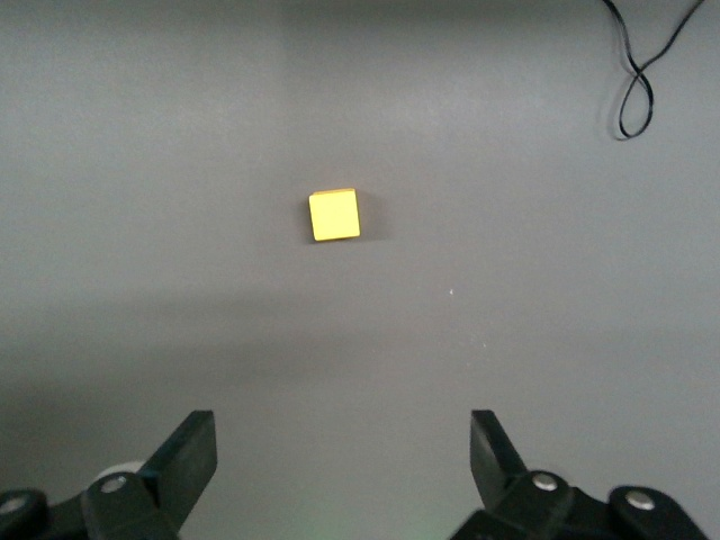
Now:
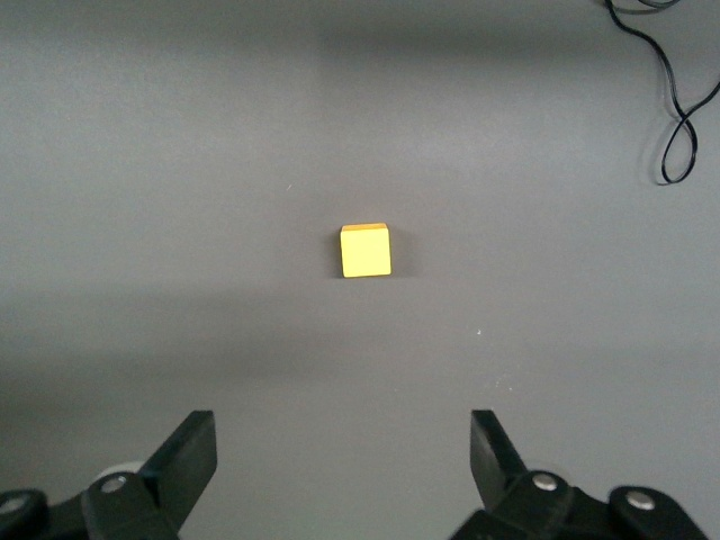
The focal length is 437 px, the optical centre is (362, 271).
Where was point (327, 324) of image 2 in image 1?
[304, 289]
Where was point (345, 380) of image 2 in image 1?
[325, 343]
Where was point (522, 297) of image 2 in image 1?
[491, 255]
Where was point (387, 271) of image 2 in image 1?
[356, 233]
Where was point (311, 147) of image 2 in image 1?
[278, 117]
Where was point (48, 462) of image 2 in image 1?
[47, 433]
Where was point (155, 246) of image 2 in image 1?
[135, 220]
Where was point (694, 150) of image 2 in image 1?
[651, 103]
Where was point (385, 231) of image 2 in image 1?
[352, 195]
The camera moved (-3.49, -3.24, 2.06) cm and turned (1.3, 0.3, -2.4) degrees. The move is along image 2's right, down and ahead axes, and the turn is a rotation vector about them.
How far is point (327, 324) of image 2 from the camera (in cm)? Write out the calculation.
Same point in image 1: (304, 289)
Lens distortion: small
Without the rotation = (304, 289) rotated by (-1.3, -0.3, 2.4) degrees = (301, 296)
Disparity in y = 296 - 324 = -28 px
Pixels from centre = 296 - 271 = 25 px
Depth = (focal length · move down - pixels from centre · move ahead) / disparity = (437 · (-3.24) - 25 · 2.06) / (-28) = (-1415.88 - 51.5) / (-28) = -1467.38 / (-28) = 52.4 cm
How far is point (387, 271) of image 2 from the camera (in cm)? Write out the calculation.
Same point in image 1: (356, 233)
Lens distortion: small
Without the rotation = (356, 233) rotated by (-1.3, -0.3, 2.4) degrees = (355, 243)
Disparity in x = 355 - 387 = -32 px
Pixels from centre = 355 - 362 = -7 px
Depth = (focal length · move right - pixels from centre · move ahead) / disparity = (437 · (-3.49) - (-7) · 2.06) / (-32) = (-1525.13 - (-14.42)) / (-32) = -1510.71 / (-32) = 47.2 cm
